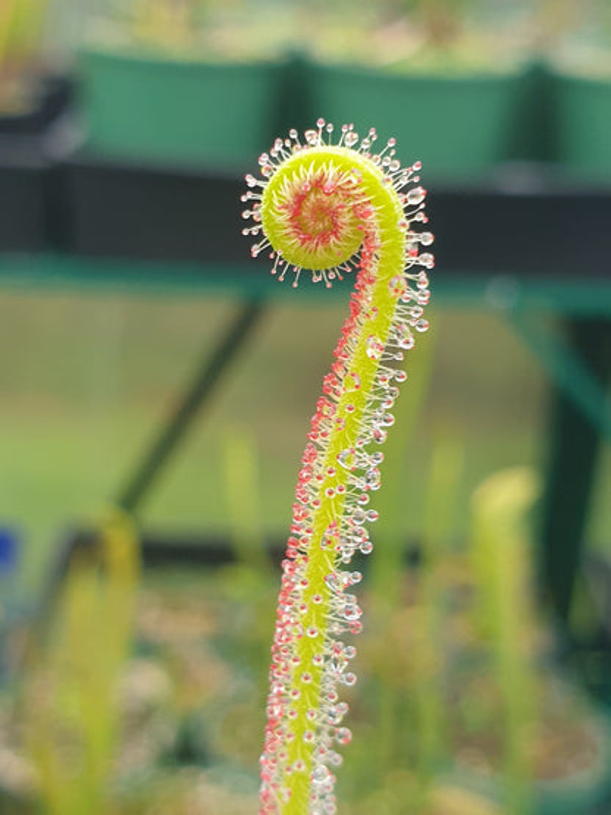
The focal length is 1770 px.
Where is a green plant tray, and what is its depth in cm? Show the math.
Position in the image: (428, 113)
Endpoints: (310, 90), (516, 131)
Apparent size = sqrt((516 - 310)**2 + (131 - 90)**2) = 210 px
True size ~ 12.2 cm
Distance from the camera = focal length * true size / apparent size = 1770 * 12.2 / 210 = 102.8 cm
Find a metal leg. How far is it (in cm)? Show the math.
Position in the image: (190, 406)
Endpoints: (124, 508), (257, 301)
Apparent size = sqrt((257 - 124)**2 + (508 - 301)**2) = 246 px
True size ~ 17.7 cm
Distance from the camera = focal length * true size / apparent size = 1770 * 17.7 / 246 = 127.4 cm
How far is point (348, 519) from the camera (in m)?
0.533
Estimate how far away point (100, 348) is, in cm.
170.2
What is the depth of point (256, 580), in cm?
126.9
